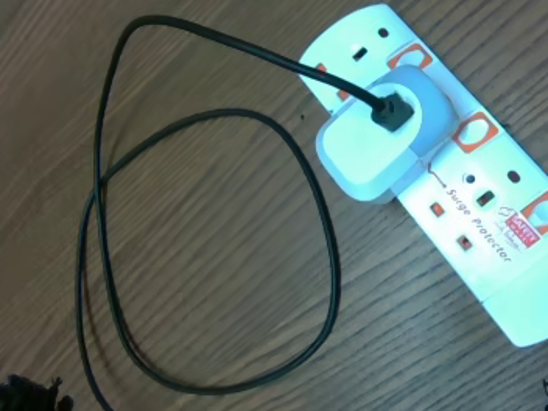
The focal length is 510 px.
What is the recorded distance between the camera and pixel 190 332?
35.9 cm

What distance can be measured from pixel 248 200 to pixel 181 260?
69 millimetres

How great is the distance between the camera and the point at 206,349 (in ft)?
1.155

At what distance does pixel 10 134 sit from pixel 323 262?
1.054ft

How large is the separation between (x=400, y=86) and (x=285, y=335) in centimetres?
17.3

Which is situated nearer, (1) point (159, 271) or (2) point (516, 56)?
(2) point (516, 56)

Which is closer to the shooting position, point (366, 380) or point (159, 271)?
point (366, 380)

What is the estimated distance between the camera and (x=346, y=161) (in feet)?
0.832

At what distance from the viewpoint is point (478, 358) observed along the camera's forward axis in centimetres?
27.1

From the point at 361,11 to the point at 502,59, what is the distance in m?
0.084

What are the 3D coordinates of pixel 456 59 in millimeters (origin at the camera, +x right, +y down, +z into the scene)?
(107, -85, 291)

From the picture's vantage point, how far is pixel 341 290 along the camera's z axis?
0.311 meters

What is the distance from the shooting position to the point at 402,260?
29.5 centimetres

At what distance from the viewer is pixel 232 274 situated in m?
0.348

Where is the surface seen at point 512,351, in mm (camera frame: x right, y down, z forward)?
(129, 79, 263)

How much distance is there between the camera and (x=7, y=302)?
0.450 metres

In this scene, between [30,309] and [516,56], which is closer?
[516,56]
